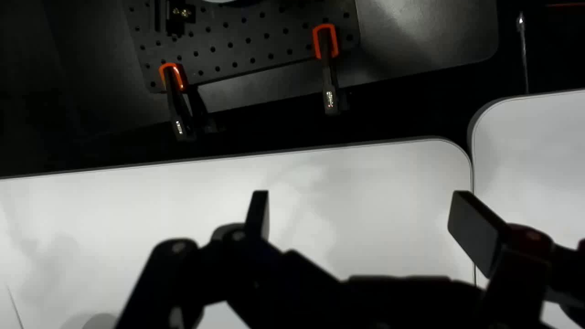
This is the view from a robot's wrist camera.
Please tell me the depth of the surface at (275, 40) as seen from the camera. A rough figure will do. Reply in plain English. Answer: About 43 cm.
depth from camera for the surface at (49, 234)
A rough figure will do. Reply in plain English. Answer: Somewhere near 64 cm.
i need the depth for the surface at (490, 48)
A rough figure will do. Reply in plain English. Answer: Its depth is about 39 cm.
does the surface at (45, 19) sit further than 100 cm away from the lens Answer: no
